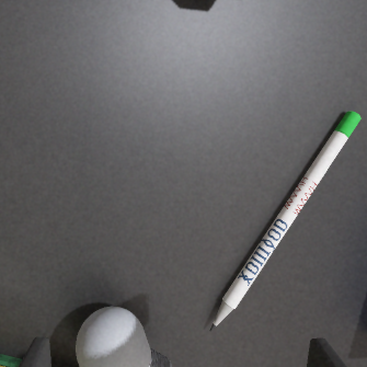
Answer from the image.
Would the hand remain short of the bulb following a 0.04 m forward move along its axis?
1: No
2: Yes
=> 1
Would the hand remain short of the pen following a 0.03 m forward move along its axis?
1: No
2: Yes
=> 2
For a straight-on approach to the pen, what lateral and vertical repositioning does the gripper need first?
1: 0.061 m left / 0.013 m up
2: 0.061 m right / 0.013 m up
=> 2
Say whether the bulb is left of the gripper.
1: No
2: Yes
=> 2
